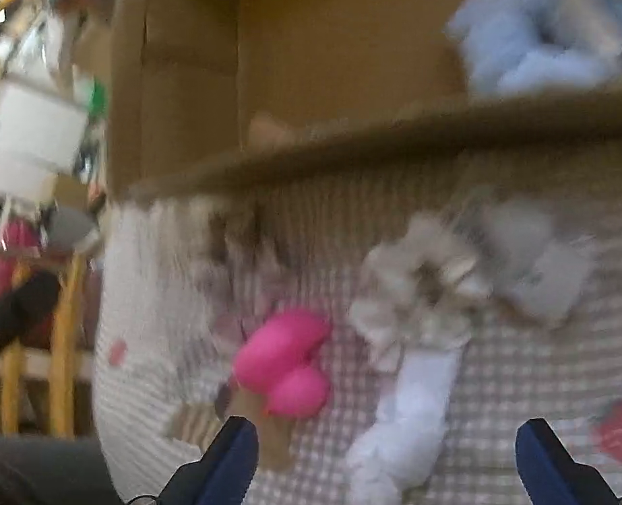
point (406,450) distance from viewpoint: 14 centimetres
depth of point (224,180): 19 centimetres
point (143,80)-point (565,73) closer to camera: point (565,73)
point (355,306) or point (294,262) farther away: point (294,262)
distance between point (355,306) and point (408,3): 17 centimetres
